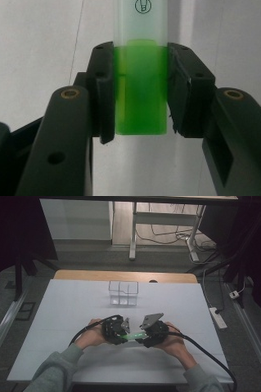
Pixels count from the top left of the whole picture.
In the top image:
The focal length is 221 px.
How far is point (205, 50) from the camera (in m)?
0.14
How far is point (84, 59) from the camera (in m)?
0.15
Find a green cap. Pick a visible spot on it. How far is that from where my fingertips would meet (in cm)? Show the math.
Where the fingertips would meet: pixel (134, 72), depth: about 10.8 cm
Green cap: pixel (140, 86), depth: about 9.1 cm
Ahead = object depth - fingertip depth = 9.1 - 10.8 = -1.7 cm
Right of the fingertips: about 0.2 cm
Down from the fingertips: about 0.6 cm
Straight-line distance = sqrt(ahead^2 + right^2 + down^2) = sqrt((-1.7)^2 + 0.2^2 + 0.6^2) = 1.8 cm
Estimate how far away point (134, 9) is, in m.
0.09
